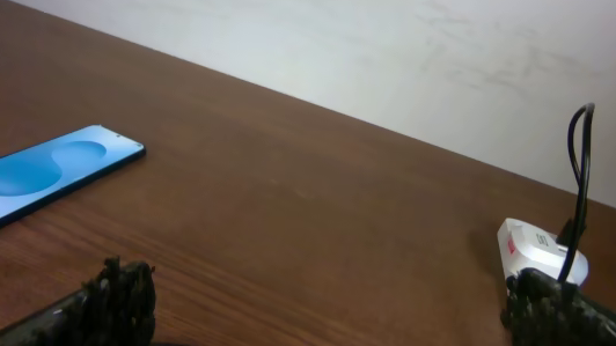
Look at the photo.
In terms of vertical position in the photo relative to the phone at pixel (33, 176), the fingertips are further down.
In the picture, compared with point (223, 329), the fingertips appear higher.
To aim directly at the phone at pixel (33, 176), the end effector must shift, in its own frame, down.
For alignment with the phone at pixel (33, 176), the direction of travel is left.
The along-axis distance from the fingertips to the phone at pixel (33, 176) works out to 21.0 centimeters.
